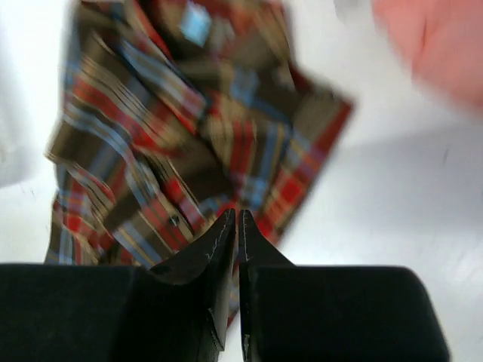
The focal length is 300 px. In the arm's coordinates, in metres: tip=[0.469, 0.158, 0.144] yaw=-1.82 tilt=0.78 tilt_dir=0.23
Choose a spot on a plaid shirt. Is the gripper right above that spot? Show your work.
Plaid shirt: pixel (173, 128)
Going straight down, the gripper lands at: (299, 177)
Gap right in the image ≈ -0.111 m
Gap up in the image ≈ 0.040 m
Image right, in the arm's axes = (cos(yaw), sin(yaw)) = (cos(-1.82), sin(-1.82)) = (-0.247, -0.969)
Image up, in the arm's axes = (-sin(yaw), cos(yaw)) = (0.969, -0.247)
Move = gap right * image right + gap up * image up = -0.111 * (-0.247, -0.969) + 0.040 * (0.969, -0.247) = (0.066, 0.098) m
Target = tip + move = (0.469, 0.158) + (0.066, 0.098) = (0.535, 0.256) m
Length of the move = sqrt(0.066^2 + 0.098^2) = 0.118 m
Lined up (within 0.02 m)? 0.118 >= 0.02, so no
